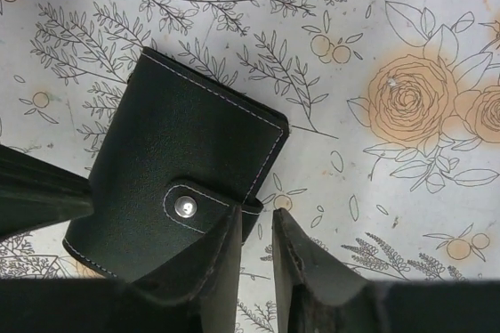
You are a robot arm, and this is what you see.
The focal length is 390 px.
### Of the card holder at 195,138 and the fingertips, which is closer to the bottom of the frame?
the fingertips

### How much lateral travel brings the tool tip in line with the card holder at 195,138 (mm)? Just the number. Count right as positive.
-27

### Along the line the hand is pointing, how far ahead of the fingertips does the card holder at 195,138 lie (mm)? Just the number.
37

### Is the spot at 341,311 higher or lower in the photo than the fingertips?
lower

